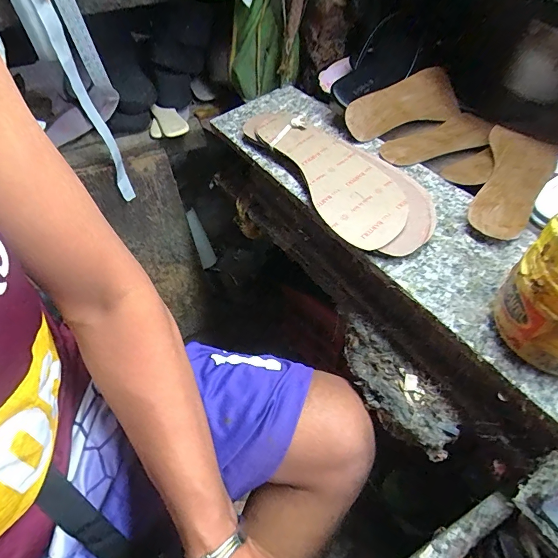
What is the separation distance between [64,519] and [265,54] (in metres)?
0.677

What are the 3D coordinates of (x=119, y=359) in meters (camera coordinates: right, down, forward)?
(-0.135, 0.068, 0.315)

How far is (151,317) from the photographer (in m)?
0.323

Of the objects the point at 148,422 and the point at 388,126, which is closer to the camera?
the point at 148,422

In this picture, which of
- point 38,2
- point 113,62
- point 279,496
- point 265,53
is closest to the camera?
point 279,496

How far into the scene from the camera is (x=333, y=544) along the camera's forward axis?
0.736 metres

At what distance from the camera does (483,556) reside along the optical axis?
0.340 metres

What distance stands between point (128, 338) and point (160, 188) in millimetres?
497

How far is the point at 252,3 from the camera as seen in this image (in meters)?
0.554

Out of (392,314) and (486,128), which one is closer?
(392,314)

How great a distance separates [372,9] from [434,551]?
26.30 inches

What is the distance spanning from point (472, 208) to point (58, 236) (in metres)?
0.384

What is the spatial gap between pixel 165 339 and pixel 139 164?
48.7 centimetres

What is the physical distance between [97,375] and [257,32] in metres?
0.556

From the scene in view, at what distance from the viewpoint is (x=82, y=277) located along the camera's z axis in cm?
28.7

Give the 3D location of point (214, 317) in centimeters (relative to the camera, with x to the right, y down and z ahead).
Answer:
(-20.9, 12.4, 121.4)

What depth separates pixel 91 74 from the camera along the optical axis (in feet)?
1.923

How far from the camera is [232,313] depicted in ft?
3.949

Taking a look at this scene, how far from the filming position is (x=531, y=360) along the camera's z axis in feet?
0.951

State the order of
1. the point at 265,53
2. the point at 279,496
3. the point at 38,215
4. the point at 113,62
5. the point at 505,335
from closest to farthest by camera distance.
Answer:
1. the point at 38,215
2. the point at 505,335
3. the point at 279,496
4. the point at 265,53
5. the point at 113,62

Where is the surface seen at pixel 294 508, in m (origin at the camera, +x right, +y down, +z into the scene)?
(0.018, 0.255, 0.419)

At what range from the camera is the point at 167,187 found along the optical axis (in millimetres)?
747

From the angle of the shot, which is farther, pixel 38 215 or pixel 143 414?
pixel 143 414
